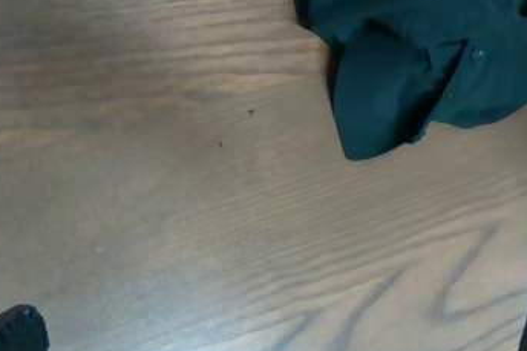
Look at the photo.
(1) My fingers vs the black garment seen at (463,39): how far apart, left to right in m? Roughly is fine. Use a full sentence.
Solution: Laterally, the black garment lies away from the gripper tips by 0.16 metres to the right.
(2) how much further does the gripper need to advance to be level with the black garment
(in m) Roughly is fine. Use a full sentence.
Solution: Ignoring sideways offset, the black garment is ahead of the fingertips along the gripper's pointing direction by 0.36 metres.
